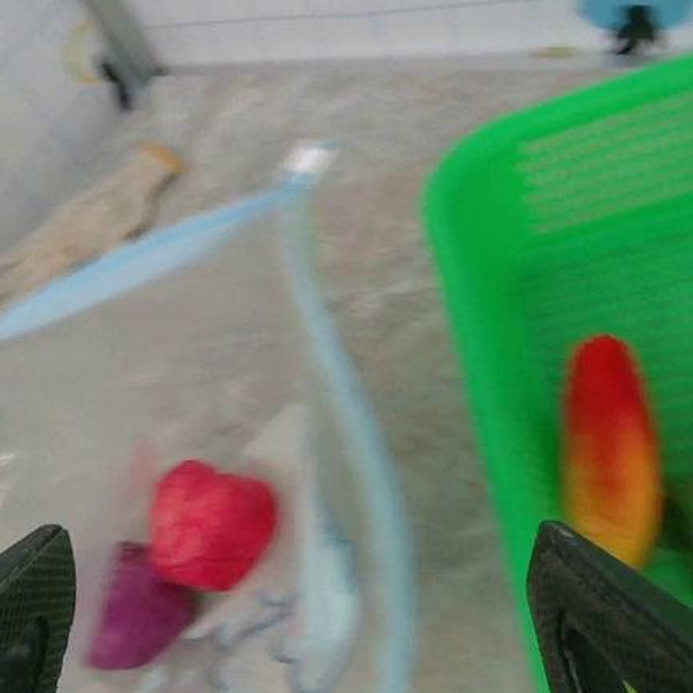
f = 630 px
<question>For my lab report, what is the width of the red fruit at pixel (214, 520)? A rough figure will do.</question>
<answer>67 millimeters.</answer>
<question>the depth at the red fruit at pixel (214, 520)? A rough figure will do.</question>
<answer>331 millimeters.</answer>
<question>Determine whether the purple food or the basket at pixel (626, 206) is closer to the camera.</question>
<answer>The purple food.</answer>
